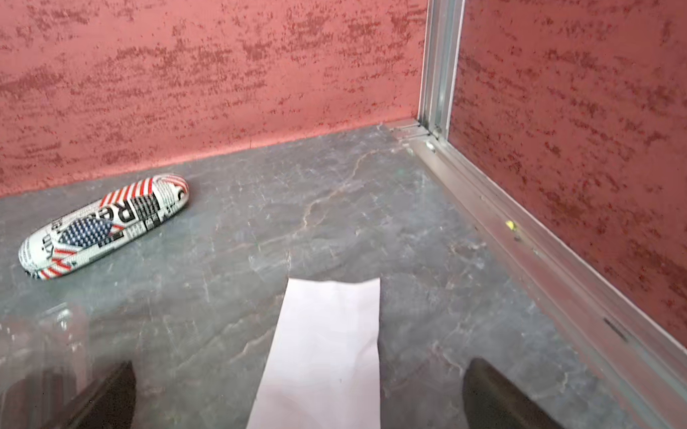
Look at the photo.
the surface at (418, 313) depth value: 26 cm
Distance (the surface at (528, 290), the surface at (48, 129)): 56 cm
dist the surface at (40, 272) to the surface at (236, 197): 19 cm
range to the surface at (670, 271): 29 cm
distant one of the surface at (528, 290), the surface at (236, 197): the surface at (236, 197)
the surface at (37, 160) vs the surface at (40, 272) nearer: the surface at (40, 272)
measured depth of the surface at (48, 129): 39 cm
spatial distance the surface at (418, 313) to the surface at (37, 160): 51 cm
